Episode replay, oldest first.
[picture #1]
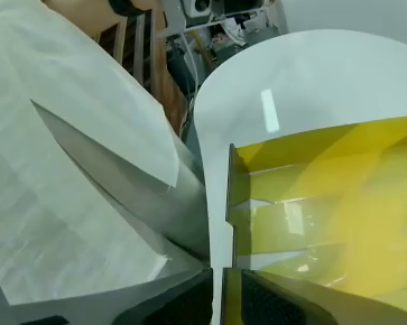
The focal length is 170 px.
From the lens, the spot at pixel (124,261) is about 13.1cm away.
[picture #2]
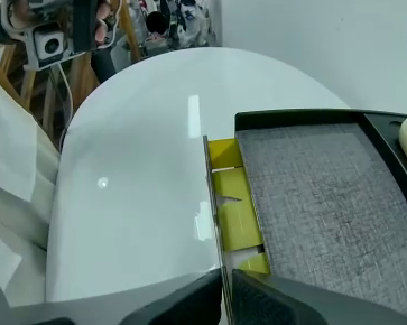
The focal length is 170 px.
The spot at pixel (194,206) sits 18.1cm from the camera.
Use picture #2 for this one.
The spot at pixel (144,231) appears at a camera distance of 17.2cm.
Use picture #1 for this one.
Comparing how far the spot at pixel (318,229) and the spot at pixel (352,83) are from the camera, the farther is the spot at pixel (352,83).
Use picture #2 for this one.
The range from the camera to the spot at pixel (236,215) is 12.5cm.
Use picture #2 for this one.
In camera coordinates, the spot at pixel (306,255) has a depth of 9.6cm.
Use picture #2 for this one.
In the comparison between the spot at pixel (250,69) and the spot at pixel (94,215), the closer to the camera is the spot at pixel (94,215).
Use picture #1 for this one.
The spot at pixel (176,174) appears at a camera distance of 21.1cm.
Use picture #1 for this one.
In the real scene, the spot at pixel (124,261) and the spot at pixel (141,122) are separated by 14.9cm, point to point.
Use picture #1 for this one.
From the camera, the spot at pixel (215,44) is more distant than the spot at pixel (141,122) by 172.3cm.
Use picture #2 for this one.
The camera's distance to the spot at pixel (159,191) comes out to 20.2cm.
